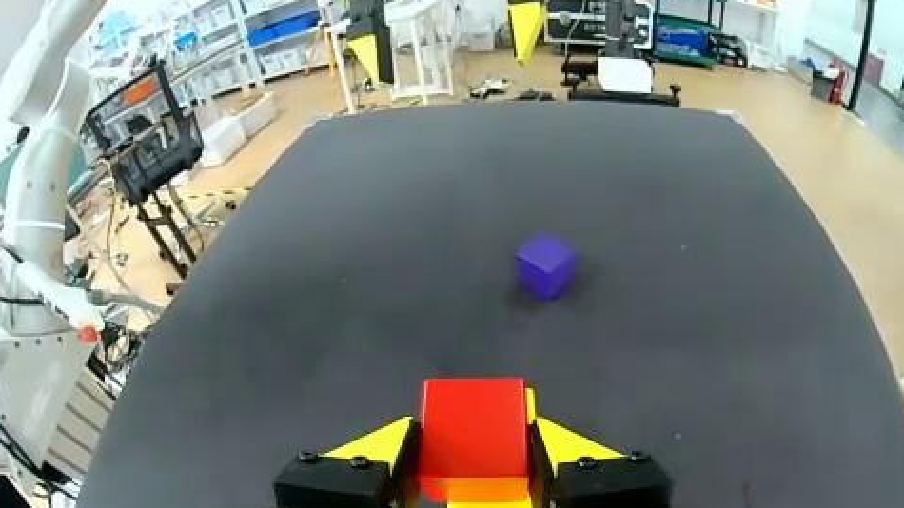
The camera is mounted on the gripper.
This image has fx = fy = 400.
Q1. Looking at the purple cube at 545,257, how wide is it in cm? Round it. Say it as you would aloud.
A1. Four centimetres

